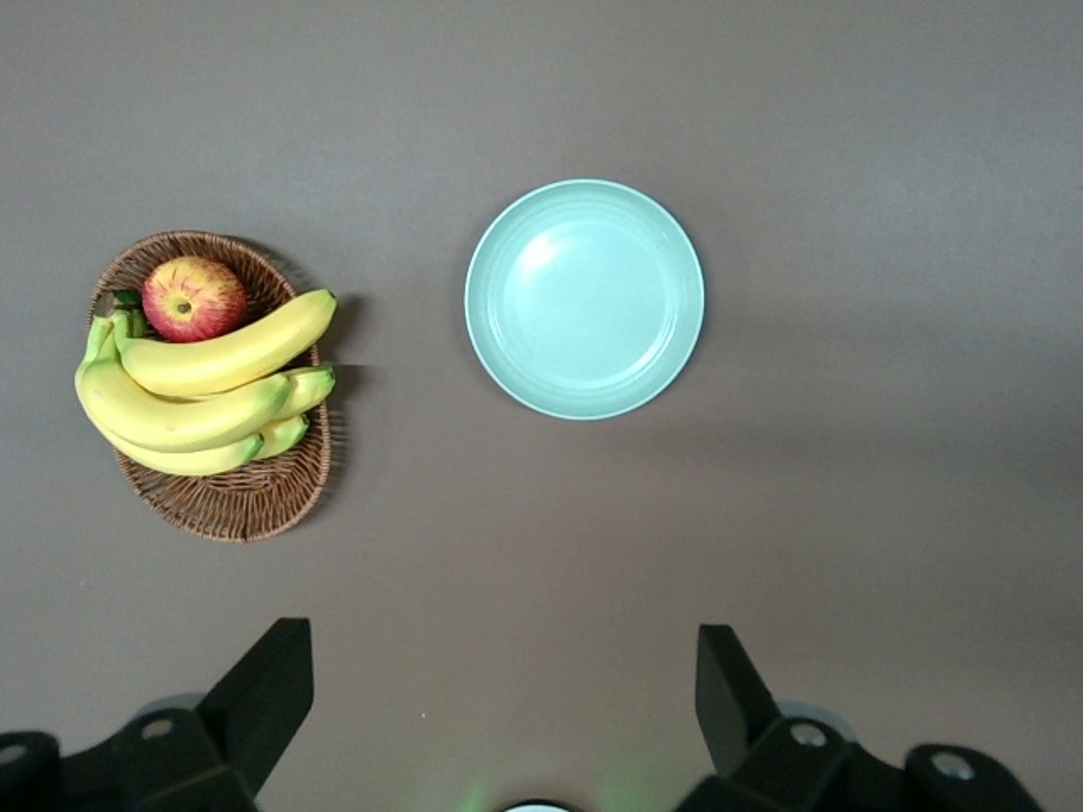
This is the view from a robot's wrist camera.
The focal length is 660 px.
For a 8 cm opening, is the plate at pixel (584, 278) narrow enough?
No
